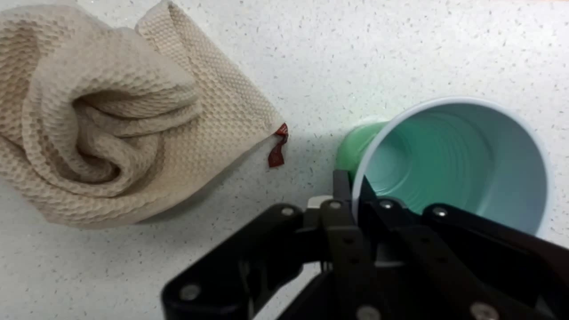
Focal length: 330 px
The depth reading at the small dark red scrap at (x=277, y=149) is 26.2cm.
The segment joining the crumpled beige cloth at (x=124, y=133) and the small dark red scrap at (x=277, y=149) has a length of 11.3cm.
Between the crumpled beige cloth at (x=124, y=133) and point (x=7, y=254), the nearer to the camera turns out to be the crumpled beige cloth at (x=124, y=133).
